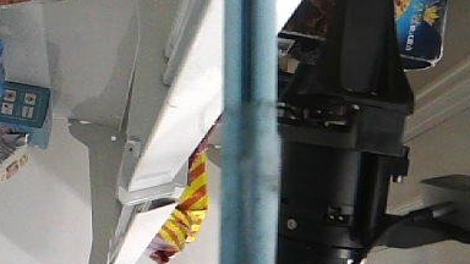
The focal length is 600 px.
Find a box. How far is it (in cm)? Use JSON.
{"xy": [22, 110], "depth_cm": 109.7}
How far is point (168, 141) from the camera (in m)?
0.277
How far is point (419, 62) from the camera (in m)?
0.333
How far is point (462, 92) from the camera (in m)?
0.585
